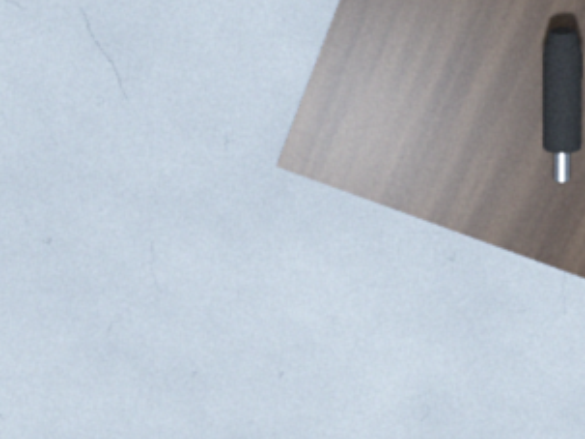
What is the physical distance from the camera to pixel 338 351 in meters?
0.35

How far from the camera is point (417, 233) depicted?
0.33 meters

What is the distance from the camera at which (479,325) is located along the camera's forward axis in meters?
0.34

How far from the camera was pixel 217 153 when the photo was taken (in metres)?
0.32

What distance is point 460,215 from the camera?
319 mm

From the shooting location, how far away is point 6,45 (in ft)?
1.02

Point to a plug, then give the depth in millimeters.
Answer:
(562, 99), 287 millimeters
